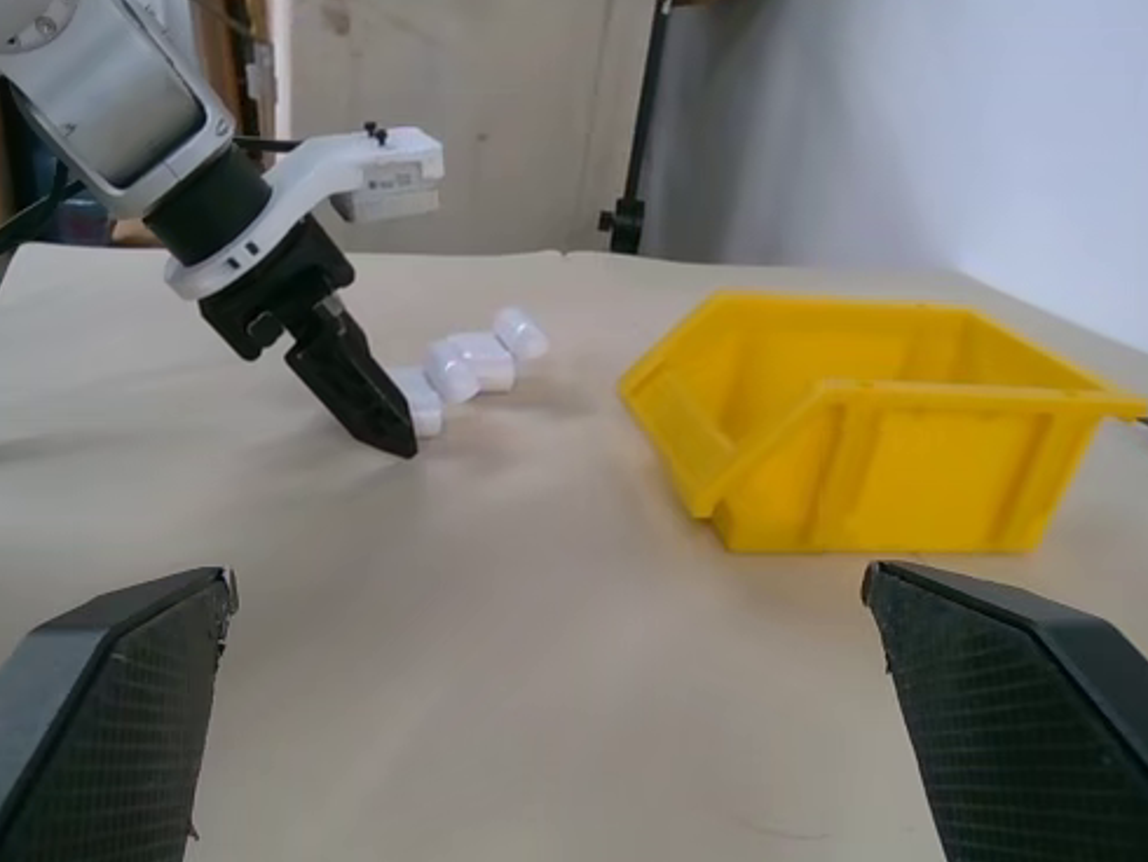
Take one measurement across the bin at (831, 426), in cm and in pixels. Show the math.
Real span ≈ 18.8 cm
Opposite edges: (633, 415), (1087, 442)
Span in the image = √((1087 − 633)² + (442 − 415)²) = 455 px
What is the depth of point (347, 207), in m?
0.382
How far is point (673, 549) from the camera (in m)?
0.391
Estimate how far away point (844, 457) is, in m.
0.354
